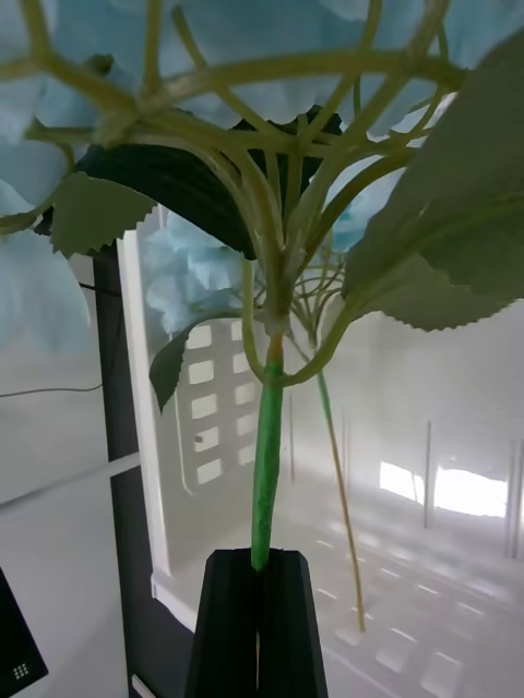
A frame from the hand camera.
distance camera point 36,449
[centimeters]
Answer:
173
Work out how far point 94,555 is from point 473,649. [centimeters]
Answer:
232
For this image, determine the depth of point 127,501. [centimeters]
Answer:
214
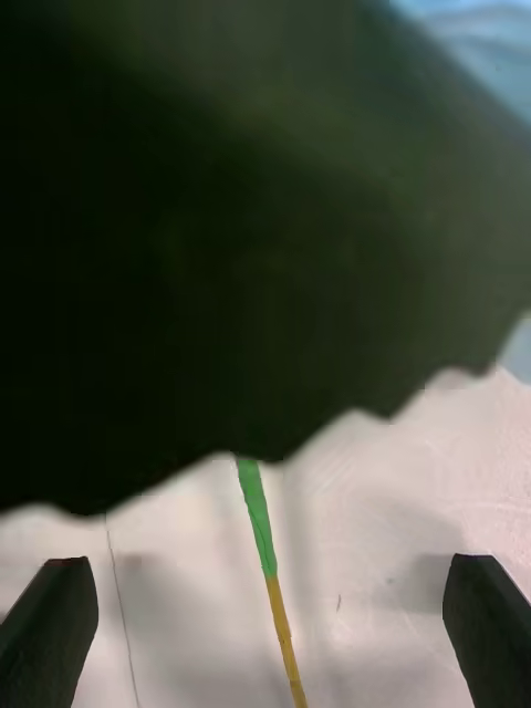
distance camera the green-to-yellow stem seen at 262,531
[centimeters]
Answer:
11
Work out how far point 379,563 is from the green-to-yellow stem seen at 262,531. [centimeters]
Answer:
3
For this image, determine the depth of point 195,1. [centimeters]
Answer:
11
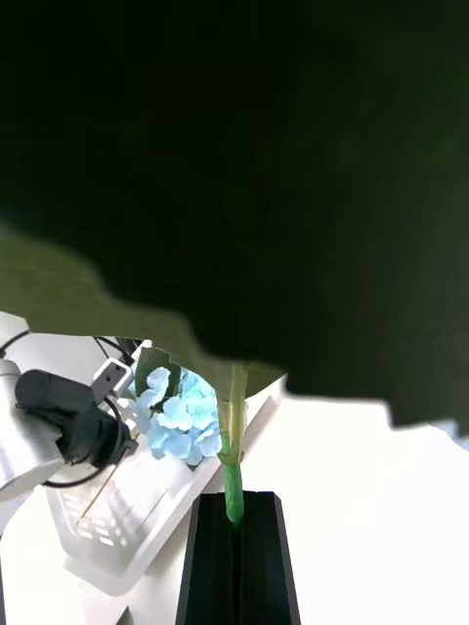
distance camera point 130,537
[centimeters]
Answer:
56
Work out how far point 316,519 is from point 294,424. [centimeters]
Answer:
13
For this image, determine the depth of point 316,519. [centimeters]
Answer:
43
